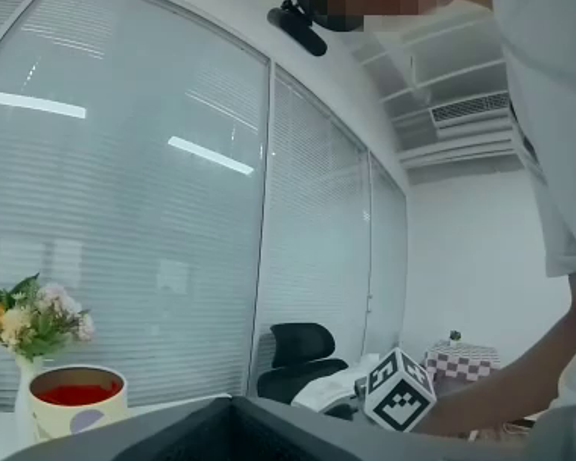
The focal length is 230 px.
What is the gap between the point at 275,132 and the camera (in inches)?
43.78

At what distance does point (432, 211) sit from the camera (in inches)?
104.21

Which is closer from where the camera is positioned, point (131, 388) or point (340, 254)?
point (131, 388)

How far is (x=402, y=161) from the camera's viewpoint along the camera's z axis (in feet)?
9.257

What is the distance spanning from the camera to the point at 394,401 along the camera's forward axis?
213mm

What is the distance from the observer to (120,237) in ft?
1.763

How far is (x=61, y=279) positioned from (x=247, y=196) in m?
0.707

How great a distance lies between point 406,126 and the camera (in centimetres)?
288.2

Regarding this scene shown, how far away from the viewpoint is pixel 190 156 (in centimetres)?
75.1

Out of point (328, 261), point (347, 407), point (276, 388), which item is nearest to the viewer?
point (347, 407)

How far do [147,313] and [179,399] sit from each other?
0.329 meters

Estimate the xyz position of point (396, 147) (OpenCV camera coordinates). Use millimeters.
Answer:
(1290, -999, 2737)

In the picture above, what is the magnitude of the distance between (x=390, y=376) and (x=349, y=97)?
7.028 feet

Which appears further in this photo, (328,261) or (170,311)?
(328,261)

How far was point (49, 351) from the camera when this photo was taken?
0.229m

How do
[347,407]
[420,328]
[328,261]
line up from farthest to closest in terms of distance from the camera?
[420,328] → [328,261] → [347,407]

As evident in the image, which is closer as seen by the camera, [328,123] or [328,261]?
[328,261]

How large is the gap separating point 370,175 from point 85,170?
6.251 feet

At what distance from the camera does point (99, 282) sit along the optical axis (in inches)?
18.51

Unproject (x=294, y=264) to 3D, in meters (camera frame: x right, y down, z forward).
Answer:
(0.034, 0.155, 1.063)

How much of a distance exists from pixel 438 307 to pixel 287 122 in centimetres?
235.2

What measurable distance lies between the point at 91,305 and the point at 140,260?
19.1 cm

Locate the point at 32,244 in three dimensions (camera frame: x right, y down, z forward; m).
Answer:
(-0.622, -0.005, 0.356)
